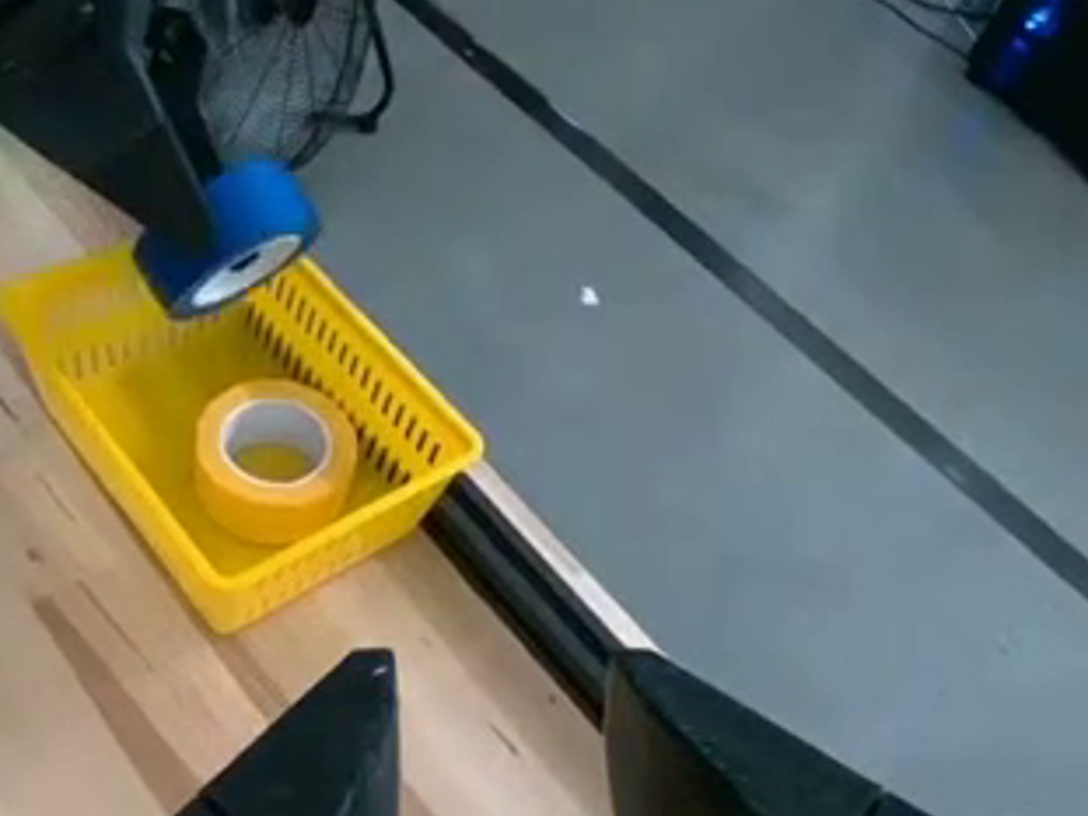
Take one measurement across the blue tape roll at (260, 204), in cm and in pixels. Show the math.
Actual size ≈ 5.2 cm
Edges: (154, 286), (300, 189)
Size in pixels = √((300 − 154)² + (286 − 189)²) = 175 px
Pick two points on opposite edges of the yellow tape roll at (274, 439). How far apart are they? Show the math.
Actual size ≈ 5.7 cm
Edges: (197, 464), (355, 464)
Size in pixels = 355 − 197 = 158 px
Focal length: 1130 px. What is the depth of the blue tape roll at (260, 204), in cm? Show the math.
Depth = focal length × actual size ÷ size in pixels = 1130 × 5.2 ÷ 175 = 33.6 cm
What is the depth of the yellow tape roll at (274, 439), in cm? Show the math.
Depth = focal length × actual size ÷ size in pixels = 1130 × 5.7 ÷ 158 = 40.8 cm
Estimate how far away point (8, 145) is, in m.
0.54
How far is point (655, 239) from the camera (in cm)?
204.0
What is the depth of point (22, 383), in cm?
45.1
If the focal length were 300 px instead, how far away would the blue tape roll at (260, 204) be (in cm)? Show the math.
Depth = focal length × actual size ÷ size in pixels = 300 × 5.2 ÷ 175 = 8.9 cm
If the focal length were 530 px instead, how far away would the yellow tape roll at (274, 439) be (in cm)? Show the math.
Depth = focal length × actual size ÷ size in pixels = 530 × 5.7 ÷ 158 = 19.1 cm
